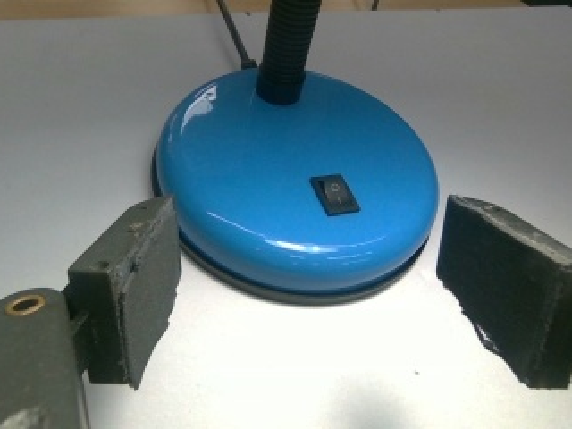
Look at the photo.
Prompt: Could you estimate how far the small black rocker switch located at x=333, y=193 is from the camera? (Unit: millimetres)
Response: 166

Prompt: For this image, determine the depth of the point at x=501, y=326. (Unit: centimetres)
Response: 8.0

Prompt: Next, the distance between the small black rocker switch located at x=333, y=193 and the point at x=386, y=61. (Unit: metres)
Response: 0.187

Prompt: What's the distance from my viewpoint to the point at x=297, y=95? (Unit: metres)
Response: 0.201

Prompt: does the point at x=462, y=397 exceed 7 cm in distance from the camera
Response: Yes

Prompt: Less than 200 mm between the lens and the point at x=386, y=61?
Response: No

